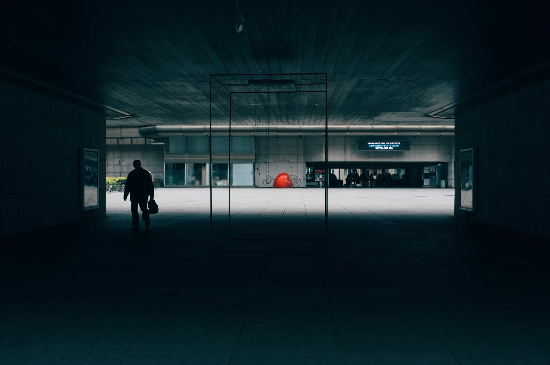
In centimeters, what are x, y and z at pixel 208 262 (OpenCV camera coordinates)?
(-106, 128, 616)

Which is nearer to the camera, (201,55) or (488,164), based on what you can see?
(201,55)

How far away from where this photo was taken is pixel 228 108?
14.7m

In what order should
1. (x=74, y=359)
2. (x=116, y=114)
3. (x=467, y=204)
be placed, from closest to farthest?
(x=74, y=359) < (x=467, y=204) < (x=116, y=114)

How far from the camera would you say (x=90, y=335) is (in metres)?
3.35

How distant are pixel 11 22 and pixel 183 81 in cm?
458

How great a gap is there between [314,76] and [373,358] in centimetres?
807

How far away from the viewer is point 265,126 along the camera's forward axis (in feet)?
70.2

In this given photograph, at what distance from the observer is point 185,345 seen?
316cm

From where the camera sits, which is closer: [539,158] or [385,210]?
[539,158]

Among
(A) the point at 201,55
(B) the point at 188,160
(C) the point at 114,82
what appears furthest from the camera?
(B) the point at 188,160

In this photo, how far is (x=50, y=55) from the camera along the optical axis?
7.60 meters

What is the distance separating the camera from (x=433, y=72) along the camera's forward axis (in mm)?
9133

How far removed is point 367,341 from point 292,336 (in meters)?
0.63

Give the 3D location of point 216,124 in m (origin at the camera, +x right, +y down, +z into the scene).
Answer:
(-3.42, -3.42, 22.58)

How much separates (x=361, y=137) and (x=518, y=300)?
32281mm

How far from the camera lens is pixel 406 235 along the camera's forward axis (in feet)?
29.1

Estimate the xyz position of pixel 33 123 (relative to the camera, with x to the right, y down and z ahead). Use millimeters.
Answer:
(-6252, -1536, 9969)

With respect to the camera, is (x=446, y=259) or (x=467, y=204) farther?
(x=467, y=204)

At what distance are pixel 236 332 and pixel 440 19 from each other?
5.62 meters

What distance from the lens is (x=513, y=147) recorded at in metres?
9.92

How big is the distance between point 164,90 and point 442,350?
10.3 metres

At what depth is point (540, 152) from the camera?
8812 mm
